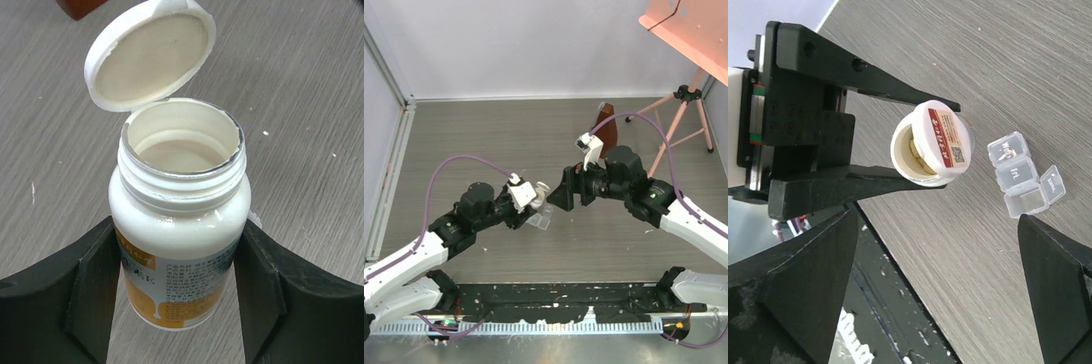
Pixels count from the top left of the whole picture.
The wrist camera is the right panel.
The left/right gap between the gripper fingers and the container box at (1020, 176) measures 8.3 centimeters right.
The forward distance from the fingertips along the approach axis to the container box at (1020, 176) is 13.7 centimeters.
